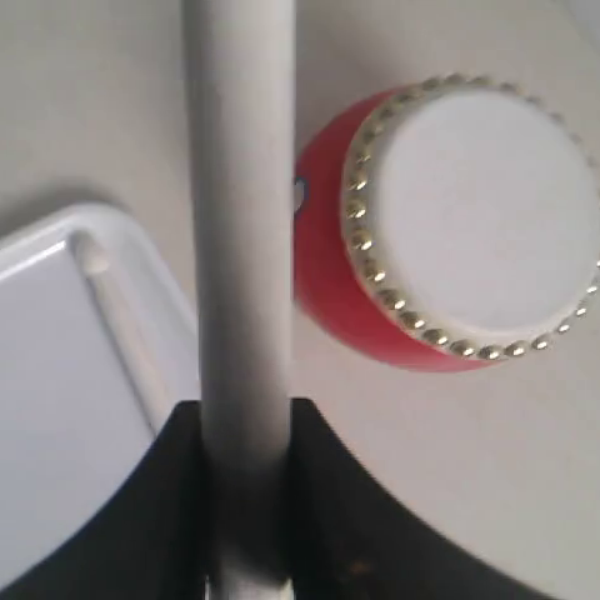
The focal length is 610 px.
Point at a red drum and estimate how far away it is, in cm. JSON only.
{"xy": [451, 240], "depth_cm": 24.9}
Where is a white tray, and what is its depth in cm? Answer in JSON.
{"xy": [9, 384], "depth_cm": 29.4}
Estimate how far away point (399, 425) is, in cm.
34.7
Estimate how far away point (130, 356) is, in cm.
31.0
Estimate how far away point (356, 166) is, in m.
0.247
